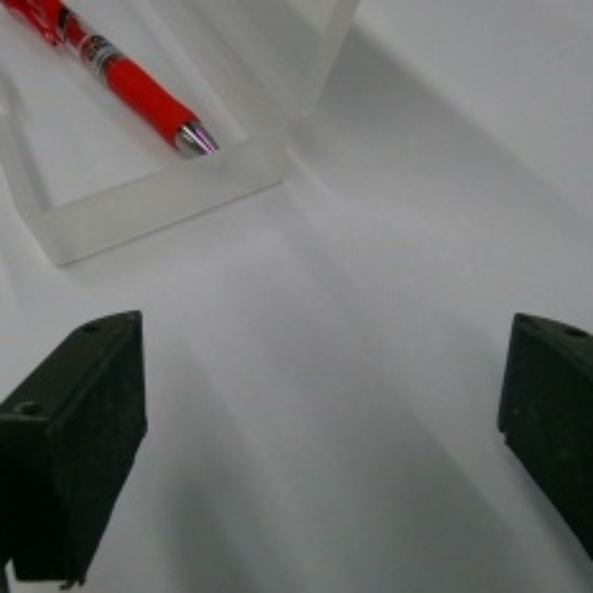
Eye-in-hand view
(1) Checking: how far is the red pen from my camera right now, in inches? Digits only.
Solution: 7.3
